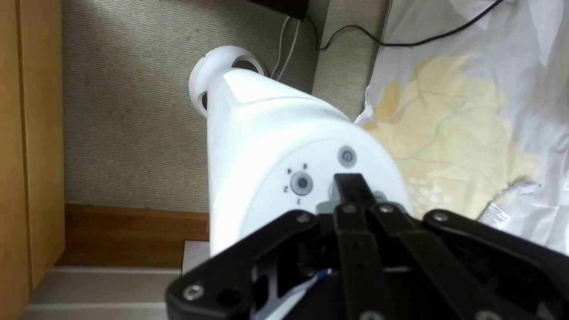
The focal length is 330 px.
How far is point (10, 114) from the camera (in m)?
0.667
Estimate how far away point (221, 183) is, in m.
0.186
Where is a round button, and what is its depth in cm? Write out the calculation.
Pixel: (301, 180)
Edge pixels: (301, 171), (301, 195)
Size in pixels = 195 - 171 = 24 px
Actual size ≈ 1.3 cm
Depth = focal length × actual size / size in pixels = 330 × 1.3 / 24 = 17.9 cm
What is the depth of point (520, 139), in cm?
54.2
